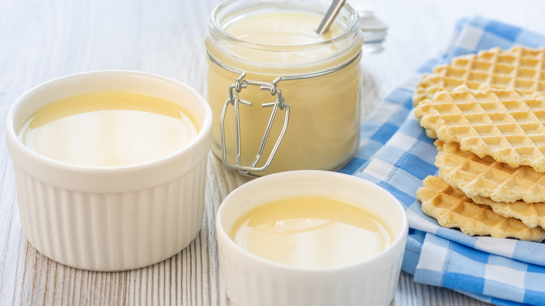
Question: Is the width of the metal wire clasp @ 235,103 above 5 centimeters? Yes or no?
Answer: No.

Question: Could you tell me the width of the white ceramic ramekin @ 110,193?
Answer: 8.7 centimeters.

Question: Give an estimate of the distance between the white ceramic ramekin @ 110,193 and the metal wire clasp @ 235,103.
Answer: 9.1 centimeters.

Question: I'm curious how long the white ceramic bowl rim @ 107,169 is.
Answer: 9.2 centimeters.

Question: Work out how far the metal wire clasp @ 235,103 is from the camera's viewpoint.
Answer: 47.8 centimeters.

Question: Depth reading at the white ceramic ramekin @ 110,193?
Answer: 41.5 centimeters.

